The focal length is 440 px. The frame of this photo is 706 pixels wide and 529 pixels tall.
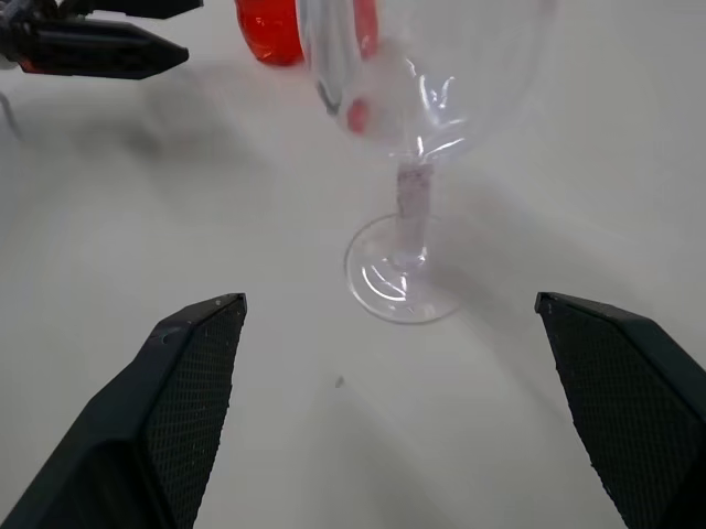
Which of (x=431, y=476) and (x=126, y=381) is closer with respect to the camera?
(x=126, y=381)

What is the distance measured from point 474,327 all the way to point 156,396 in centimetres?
16.4

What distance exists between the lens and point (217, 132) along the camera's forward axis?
0.968 feet

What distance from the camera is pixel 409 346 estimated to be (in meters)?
0.199

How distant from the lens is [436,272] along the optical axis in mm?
219

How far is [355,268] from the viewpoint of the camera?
22.6 cm

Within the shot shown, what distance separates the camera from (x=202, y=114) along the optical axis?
1.008 feet

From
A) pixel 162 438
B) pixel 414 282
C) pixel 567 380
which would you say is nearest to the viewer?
pixel 162 438

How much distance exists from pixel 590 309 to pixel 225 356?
0.072m

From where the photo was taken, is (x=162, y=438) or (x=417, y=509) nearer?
(x=162, y=438)

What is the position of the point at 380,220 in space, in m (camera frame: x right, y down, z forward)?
(0.018, -0.024, 0.239)

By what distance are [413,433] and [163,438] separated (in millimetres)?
126

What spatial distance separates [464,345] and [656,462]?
0.132m

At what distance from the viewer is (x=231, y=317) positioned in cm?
9.3

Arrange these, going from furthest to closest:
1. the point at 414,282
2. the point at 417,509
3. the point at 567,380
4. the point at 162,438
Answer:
the point at 414,282 > the point at 417,509 > the point at 567,380 > the point at 162,438

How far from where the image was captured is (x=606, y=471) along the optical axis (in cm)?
7.5

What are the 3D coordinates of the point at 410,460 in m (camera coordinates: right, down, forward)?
(0.023, 0.072, 0.160)

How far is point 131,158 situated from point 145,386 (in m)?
0.272

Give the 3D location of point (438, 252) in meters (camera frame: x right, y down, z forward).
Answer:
(0.047, -0.006, 0.225)

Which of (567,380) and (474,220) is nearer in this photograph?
(567,380)

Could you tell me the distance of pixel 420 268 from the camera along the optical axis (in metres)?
0.222

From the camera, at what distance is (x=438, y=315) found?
0.206 metres
